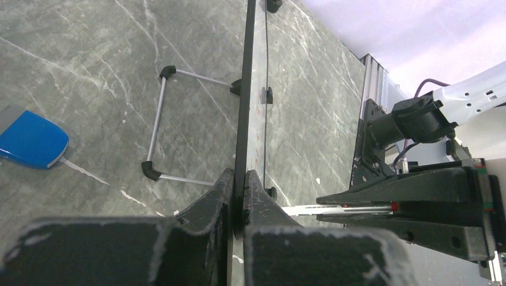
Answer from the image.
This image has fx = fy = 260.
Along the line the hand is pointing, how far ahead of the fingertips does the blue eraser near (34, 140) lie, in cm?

About 6 cm along the axis.

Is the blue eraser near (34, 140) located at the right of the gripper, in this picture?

No

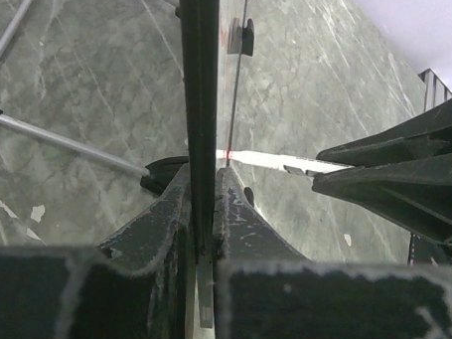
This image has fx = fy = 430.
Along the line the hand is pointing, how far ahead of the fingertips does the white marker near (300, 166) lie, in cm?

About 6 cm along the axis.

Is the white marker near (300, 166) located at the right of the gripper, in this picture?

Yes

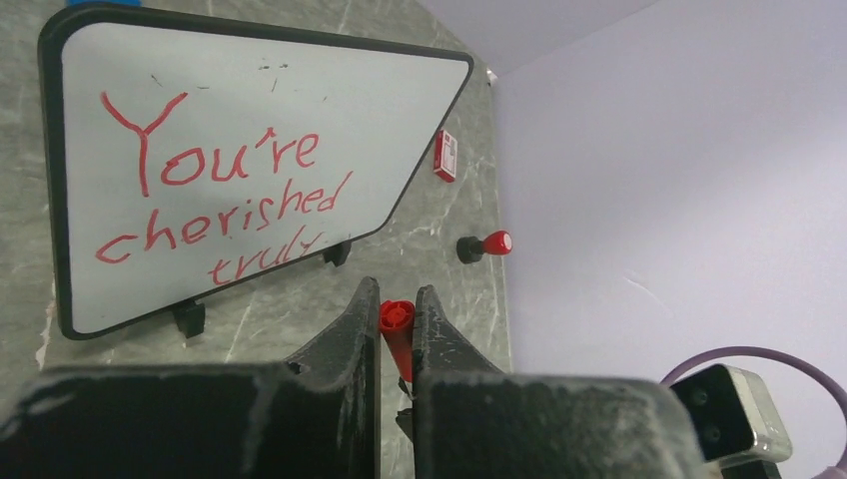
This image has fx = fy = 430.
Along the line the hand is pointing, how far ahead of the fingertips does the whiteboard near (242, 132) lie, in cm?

About 12 cm along the axis.

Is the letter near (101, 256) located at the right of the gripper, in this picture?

No

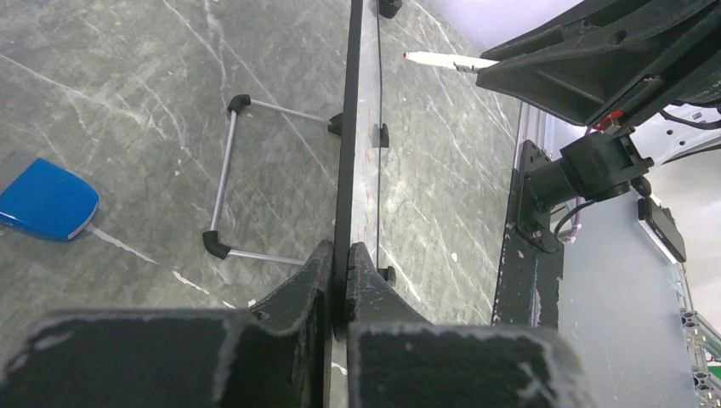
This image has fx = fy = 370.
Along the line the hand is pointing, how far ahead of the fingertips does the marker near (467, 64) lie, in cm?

About 15 cm along the axis.

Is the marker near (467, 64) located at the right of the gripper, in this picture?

Yes

